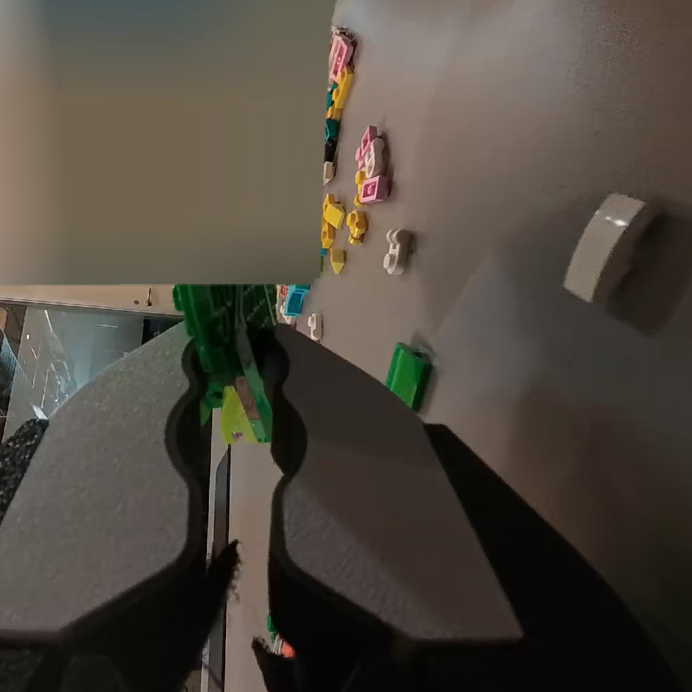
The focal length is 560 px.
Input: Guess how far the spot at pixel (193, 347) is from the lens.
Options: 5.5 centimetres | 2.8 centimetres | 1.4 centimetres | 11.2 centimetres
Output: 11.2 centimetres
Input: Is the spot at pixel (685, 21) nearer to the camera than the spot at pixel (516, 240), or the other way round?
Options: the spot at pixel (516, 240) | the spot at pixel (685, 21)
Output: the spot at pixel (685, 21)
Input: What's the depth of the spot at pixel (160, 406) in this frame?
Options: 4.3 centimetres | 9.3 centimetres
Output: 9.3 centimetres
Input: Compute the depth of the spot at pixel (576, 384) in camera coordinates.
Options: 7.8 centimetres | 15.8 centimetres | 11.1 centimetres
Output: 11.1 centimetres
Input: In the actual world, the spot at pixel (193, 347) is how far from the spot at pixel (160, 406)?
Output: 2.1 centimetres
